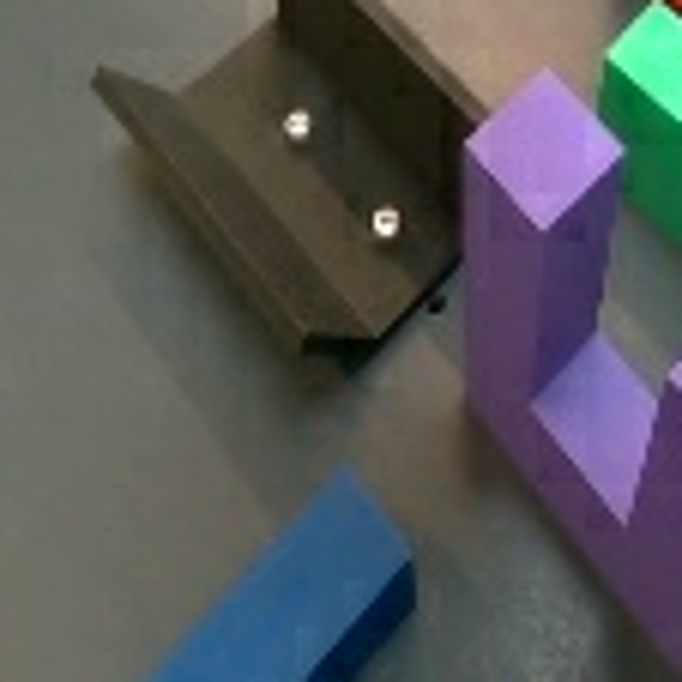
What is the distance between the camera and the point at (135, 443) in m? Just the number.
0.33

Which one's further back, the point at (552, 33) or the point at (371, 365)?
point at (552, 33)

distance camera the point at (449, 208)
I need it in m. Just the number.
0.35

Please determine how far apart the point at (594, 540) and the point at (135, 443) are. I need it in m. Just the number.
0.15

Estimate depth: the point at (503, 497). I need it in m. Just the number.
0.30

